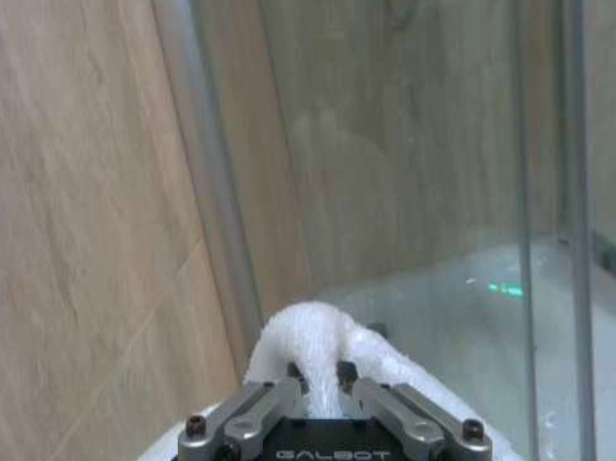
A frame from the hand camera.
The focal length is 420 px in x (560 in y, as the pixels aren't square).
Quick one: how much further out is the spot at pixel column 401, row 299 than the towel near column 319, row 338? In mm, please. 357 mm
For this image, is the spot at pixel column 60, row 330 less than 100 mm away from the camera? Write 1 for yes and 0 for no. 0
Tell me the distance from the camera to the spot at pixel column 73, row 314. In mm, please. 264 mm
Depth estimate for the spot at pixel column 109, row 266, please. In mm, please. 308 mm
i need the depth for the spot at pixel column 55, row 19
In mm, please. 282 mm
Estimate the camera's range to the spot at pixel column 497, row 149. In mm, please. 488 mm
